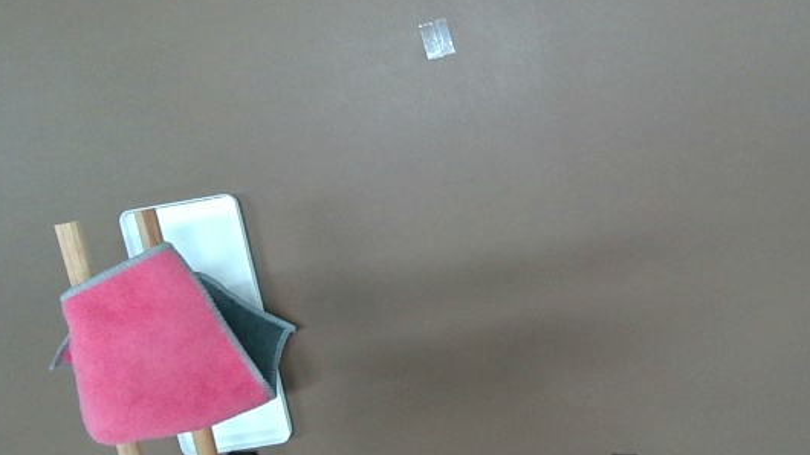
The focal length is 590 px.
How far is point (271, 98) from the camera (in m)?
0.513
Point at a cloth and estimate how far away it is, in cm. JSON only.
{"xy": [158, 361], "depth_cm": 42.4}
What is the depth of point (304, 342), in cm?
54.9
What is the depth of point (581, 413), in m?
0.562
